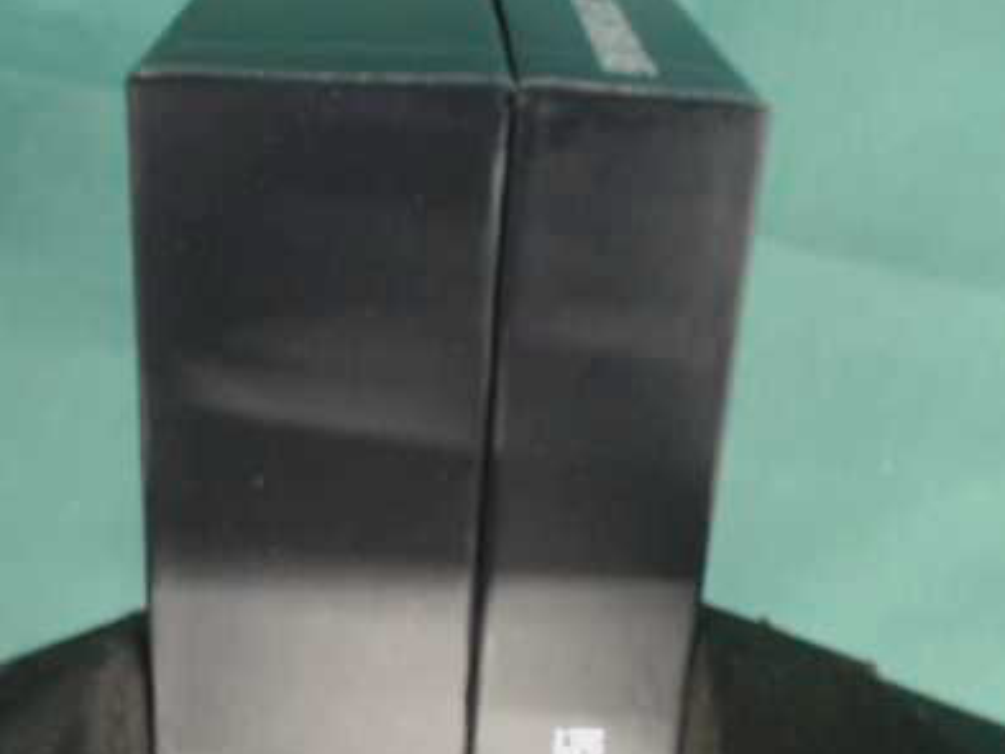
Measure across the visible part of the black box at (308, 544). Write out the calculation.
Real size ≈ 2.5 cm
Edge pixels: (149, 544), (474, 544)
Apparent size = 474 - 149 = 325 px
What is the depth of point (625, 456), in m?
0.126
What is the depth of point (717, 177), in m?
0.114
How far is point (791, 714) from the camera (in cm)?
11.6
